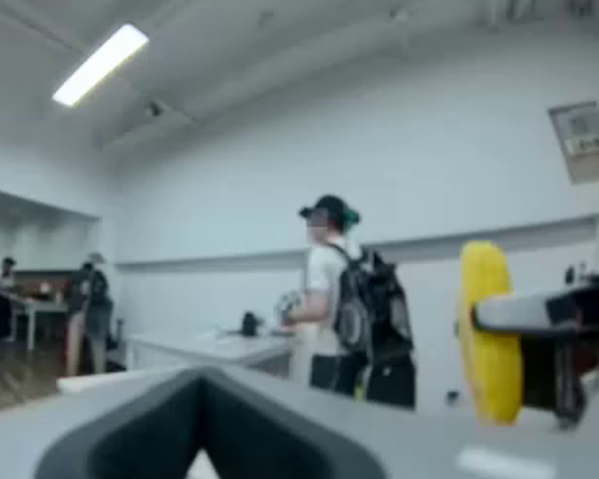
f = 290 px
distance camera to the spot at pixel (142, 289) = 3.27 meters
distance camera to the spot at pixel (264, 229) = 2.63 meters
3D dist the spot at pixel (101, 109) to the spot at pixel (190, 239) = 2.12 meters
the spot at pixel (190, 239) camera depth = 2.95 meters
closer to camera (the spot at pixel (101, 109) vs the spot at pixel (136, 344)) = The spot at pixel (136, 344)
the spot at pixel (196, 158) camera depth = 3.09 meters
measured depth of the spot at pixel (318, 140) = 2.55 meters
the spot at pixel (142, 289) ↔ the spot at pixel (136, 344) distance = 1.61 meters
